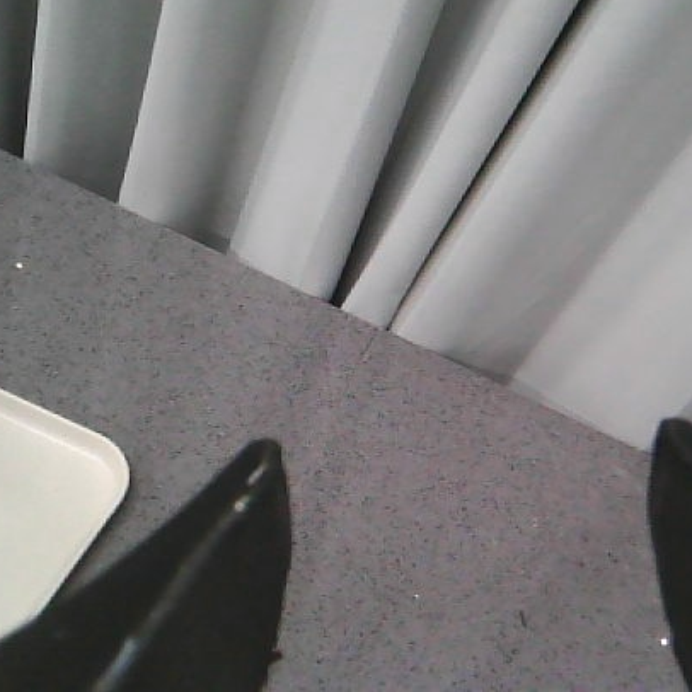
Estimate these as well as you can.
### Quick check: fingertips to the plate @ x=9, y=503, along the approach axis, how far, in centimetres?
About 28.6 centimetres.

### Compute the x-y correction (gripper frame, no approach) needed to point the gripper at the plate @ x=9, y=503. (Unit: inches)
9.9 inches left and 8.4 inches down.

